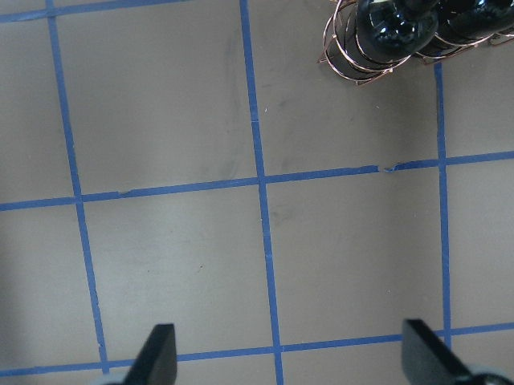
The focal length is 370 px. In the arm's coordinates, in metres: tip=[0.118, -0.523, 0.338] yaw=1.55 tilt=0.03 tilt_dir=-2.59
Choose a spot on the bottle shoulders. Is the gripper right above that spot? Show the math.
Bottle shoulders: at (393, 24)
Where the gripper would land: (272, 218)
Gap right in the image ≈ 0.099 m
Gap up in the image ≈ 0.183 m
Image right, in the arm's axes = (cos(yaw), sin(yaw)) = (cos(1.55), sin(1.55)) = (0.021, 1.000)
Image up, in the arm's axes = (-sin(yaw), cos(yaw)) = (-1.000, 0.021)
Move = gap right × image right + gap up × image up = 0.099 × (0.021, 1.000) + 0.183 × (-1.000, 0.021) = (-0.181, 0.103) m
Target = tip + move = (0.118, -0.523) + (-0.181, 0.103) = (-0.063, -0.420) m
Length of the move = √((-0.181)² + 0.103²) = 0.208 m
Lined up (within 0.02 m)? 0.208 ≥ 0.02, so no
